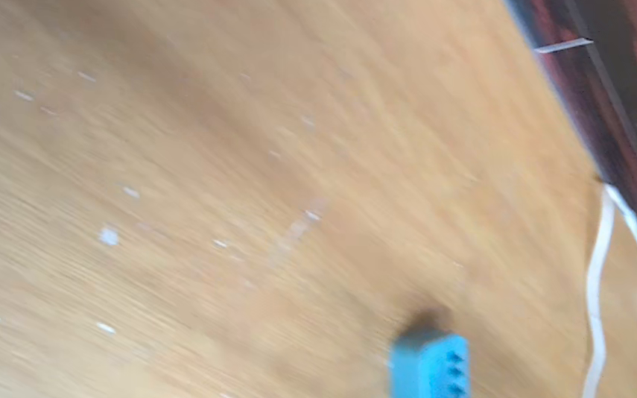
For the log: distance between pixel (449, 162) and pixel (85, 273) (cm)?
27.3
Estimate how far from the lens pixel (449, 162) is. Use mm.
402
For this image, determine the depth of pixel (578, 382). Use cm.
53.0
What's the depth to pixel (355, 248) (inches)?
13.2
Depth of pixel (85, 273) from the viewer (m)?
0.237
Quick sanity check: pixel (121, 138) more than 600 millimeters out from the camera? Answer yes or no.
no
